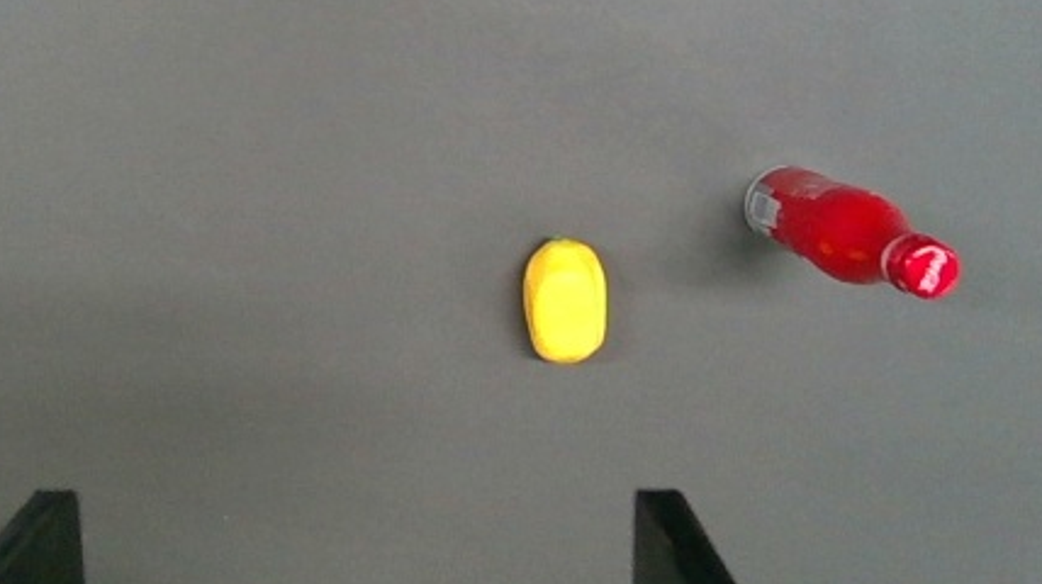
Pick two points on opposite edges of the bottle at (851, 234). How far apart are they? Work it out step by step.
Real size ~ 5.0 cm
Edge pixels: (831, 276), (873, 193)
Size in the image = sqrt((873 - 831)**2 + (276 - 193)**2) = 93 px
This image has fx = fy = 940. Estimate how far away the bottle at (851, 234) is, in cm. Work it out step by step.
Distance from the camera = focal length * real size / size in the image = 940 * 5.0 / 93 = 50.5 cm
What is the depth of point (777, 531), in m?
0.644
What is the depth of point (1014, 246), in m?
0.614
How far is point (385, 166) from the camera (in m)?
0.606
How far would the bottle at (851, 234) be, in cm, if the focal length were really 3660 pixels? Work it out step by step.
Distance from the camera = focal length * real size / size in the image = 3660 * 5.0 / 93 = 196.8 cm
